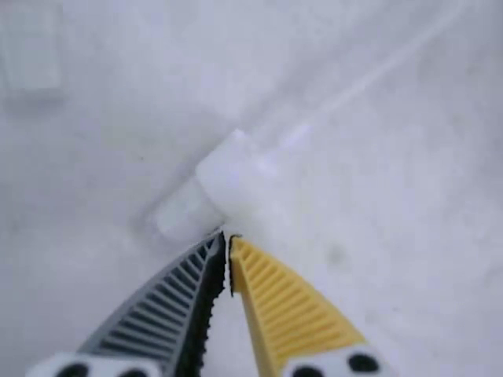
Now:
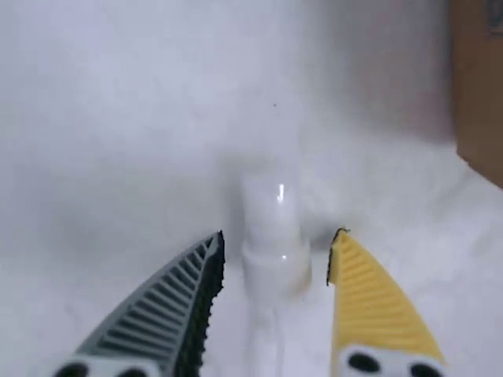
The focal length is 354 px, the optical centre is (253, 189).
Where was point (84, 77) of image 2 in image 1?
out of view
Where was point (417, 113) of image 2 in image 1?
out of view
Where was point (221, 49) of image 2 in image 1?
out of view
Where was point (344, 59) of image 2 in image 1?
out of view
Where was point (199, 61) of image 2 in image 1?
out of view
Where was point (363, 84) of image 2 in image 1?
out of view
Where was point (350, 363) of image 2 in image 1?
on the gripper
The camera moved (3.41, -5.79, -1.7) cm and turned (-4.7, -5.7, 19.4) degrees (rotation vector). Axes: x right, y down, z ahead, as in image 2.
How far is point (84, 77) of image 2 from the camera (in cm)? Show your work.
Same point in image 1: out of view, so can't triangulate
Depth ≈ 11.1 cm
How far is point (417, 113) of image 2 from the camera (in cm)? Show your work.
Same point in image 1: out of view, so can't triangulate
Depth ≈ 11.3 cm
